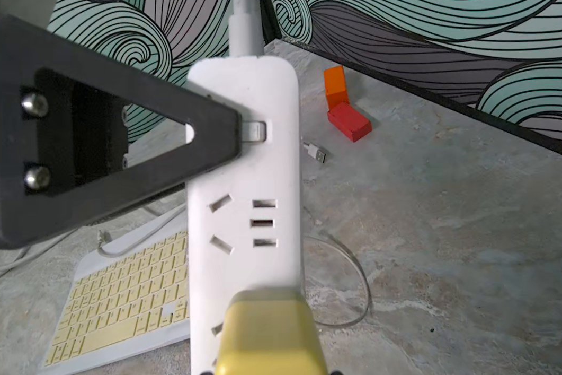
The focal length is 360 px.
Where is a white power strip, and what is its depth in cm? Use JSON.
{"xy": [243, 202], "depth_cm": 12.4}
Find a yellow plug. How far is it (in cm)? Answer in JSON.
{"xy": [272, 363], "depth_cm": 8.3}
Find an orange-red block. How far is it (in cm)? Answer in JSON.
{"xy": [346, 118], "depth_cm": 46.1}
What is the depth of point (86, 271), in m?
0.47
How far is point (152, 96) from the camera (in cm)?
11.6
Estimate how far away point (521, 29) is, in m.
0.36
